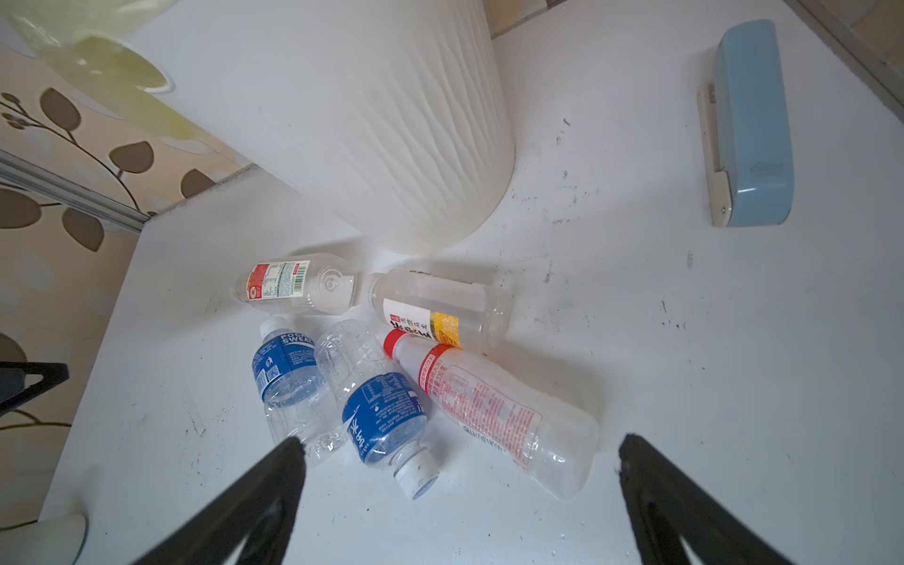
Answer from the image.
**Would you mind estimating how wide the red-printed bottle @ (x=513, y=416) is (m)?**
Looks like 0.052 m.

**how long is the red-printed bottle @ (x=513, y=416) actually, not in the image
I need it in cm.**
18.6 cm or so.

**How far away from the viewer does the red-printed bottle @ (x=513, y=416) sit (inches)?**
Estimated at 8.7 in.

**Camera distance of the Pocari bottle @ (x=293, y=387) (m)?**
Somewhere near 0.314 m.

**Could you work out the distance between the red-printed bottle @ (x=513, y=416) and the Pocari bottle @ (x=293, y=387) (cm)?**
It's about 22.4 cm.

